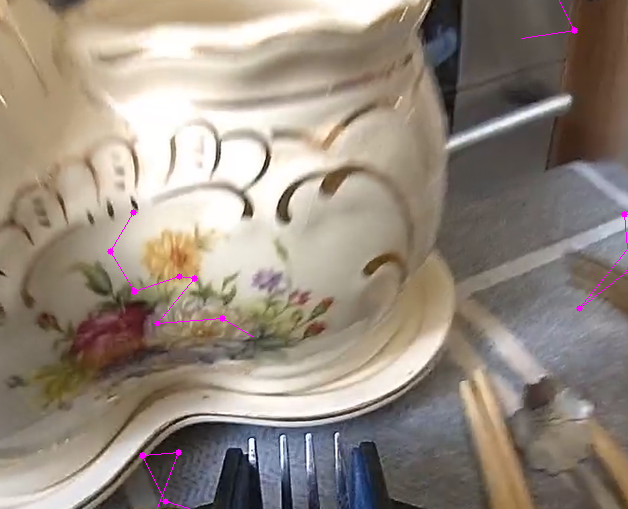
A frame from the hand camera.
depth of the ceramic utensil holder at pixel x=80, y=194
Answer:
3.8 inches
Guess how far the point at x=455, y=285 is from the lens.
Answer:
8.3 inches
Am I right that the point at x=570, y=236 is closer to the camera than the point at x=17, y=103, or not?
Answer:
No
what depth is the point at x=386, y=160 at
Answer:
4.3 inches
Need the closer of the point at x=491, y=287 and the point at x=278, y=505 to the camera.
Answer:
The point at x=278, y=505
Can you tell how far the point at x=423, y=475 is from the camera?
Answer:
5.9 inches
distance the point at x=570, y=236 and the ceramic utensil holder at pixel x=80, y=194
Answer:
8.0 inches
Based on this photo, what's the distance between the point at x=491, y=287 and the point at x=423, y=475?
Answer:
3.3 inches
